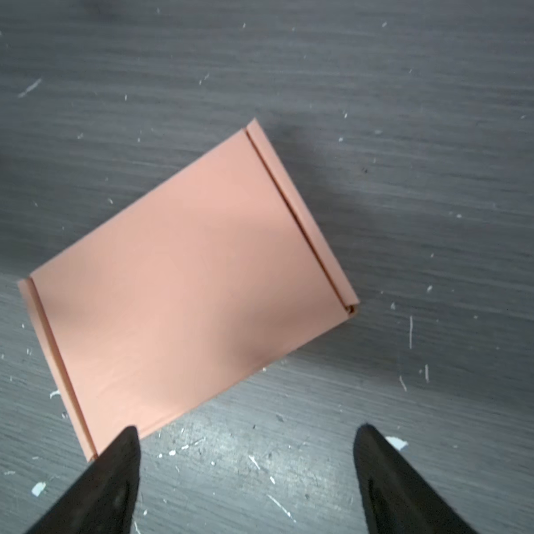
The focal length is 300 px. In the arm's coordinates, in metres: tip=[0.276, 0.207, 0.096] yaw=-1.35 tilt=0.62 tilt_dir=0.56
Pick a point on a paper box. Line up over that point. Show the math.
Paper box: at (208, 281)
Spot straight below the gripper: (280, 377)
Offset right in the picture ≈ -0.031 m
Offset up in the picture ≈ 0.051 m
Picture right, in the arm's axes = (cos(yaw), sin(yaw)) = (cos(-1.35), sin(-1.35)) = (0.219, -0.976)
Picture up, in the arm's axes = (-sin(yaw), cos(yaw)) = (0.976, 0.219)
Move = offset right × picture right + offset up × picture up = -0.031 × (0.219, -0.976) + 0.051 × (0.976, 0.219) = (0.043, 0.041) m
Goal = tip + move = (0.276, 0.207) + (0.043, 0.041) = (0.319, 0.248) m
Length of the move = √(0.043² + 0.041²) = 0.059 m
Lined up to begin with (within 0.02 m)? 0.059 ≥ 0.02, so no
